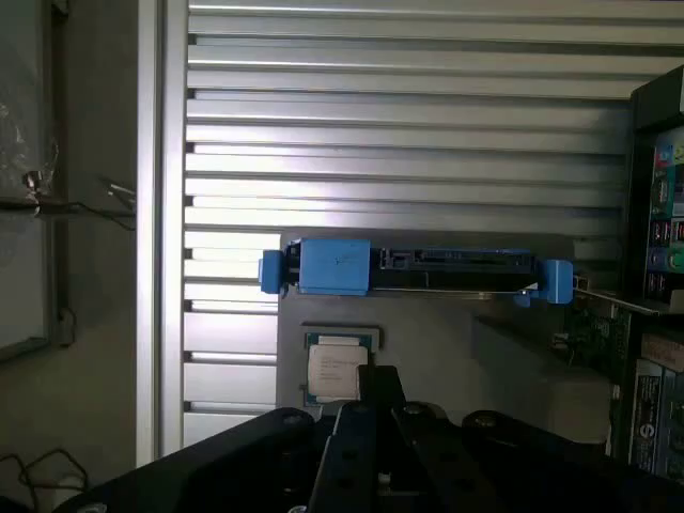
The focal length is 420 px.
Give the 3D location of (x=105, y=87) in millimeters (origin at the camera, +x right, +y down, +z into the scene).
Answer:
(-637, -472, 1125)

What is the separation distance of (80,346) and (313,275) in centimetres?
129.6

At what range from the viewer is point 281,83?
31.2 cm

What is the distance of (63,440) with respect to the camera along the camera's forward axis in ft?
3.974

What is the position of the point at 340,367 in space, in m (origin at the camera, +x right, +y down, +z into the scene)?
(0.000, 0.076, 0.304)

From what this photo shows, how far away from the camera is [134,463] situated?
120.6cm

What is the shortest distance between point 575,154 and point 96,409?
53.31 inches

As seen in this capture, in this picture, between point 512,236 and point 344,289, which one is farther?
point 512,236

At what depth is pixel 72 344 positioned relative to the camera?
3.923 feet

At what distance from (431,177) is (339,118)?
8.2 centimetres

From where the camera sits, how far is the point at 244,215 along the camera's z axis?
31.8cm

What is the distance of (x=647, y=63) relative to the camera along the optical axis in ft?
0.995

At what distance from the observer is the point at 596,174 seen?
1.018 feet

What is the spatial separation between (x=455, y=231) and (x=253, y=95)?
0.599 feet

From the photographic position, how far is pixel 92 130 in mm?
1129

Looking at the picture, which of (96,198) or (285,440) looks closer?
(285,440)

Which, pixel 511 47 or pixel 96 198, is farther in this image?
pixel 96 198

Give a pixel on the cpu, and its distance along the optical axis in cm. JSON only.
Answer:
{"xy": [336, 370], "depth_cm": 30.4}
